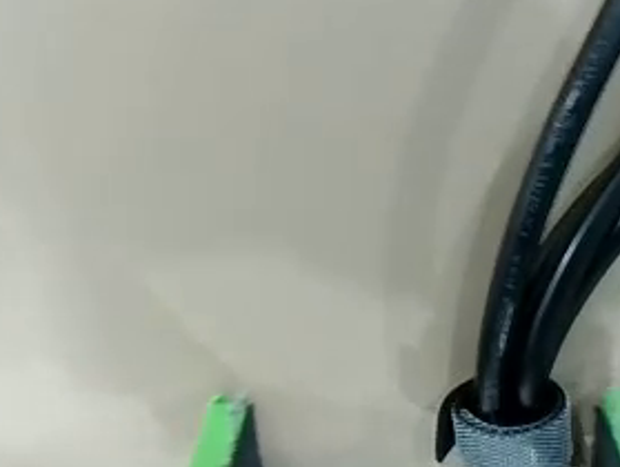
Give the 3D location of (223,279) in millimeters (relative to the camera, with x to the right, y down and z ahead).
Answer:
(-16, 8, 145)

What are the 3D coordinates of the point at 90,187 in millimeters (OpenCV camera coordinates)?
(-39, -8, 141)

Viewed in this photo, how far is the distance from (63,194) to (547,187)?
8.4 cm

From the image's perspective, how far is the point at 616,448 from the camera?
125 millimetres

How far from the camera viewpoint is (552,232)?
0.13 metres

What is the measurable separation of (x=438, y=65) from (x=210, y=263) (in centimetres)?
5.3

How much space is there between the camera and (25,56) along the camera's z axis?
0.13 meters

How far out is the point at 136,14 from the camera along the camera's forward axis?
5.12 inches

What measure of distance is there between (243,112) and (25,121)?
40mm

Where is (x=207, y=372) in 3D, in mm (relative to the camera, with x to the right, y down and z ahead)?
(-20, 26, 151)

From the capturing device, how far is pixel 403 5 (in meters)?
0.13

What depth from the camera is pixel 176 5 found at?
0.424 feet

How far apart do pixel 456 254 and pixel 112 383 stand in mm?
71

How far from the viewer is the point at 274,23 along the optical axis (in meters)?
0.13

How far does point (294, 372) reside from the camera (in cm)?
15.0

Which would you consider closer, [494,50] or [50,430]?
[494,50]

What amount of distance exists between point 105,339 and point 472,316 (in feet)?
0.23

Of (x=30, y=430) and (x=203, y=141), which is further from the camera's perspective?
(x=30, y=430)

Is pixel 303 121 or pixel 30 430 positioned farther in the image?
pixel 30 430

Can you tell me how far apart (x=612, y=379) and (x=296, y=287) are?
0.06 m

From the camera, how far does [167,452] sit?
158mm
